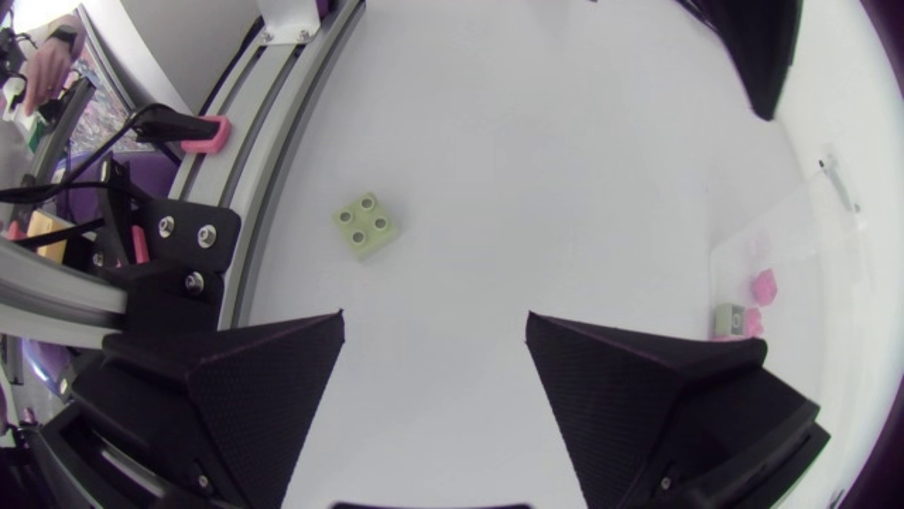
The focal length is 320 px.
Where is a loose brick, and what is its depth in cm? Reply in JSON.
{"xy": [366, 225], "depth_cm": 19.6}
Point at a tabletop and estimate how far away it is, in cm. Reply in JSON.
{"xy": [567, 168], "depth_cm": 24.7}
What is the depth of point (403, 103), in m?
0.252
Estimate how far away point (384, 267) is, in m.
0.210
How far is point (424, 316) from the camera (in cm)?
20.2
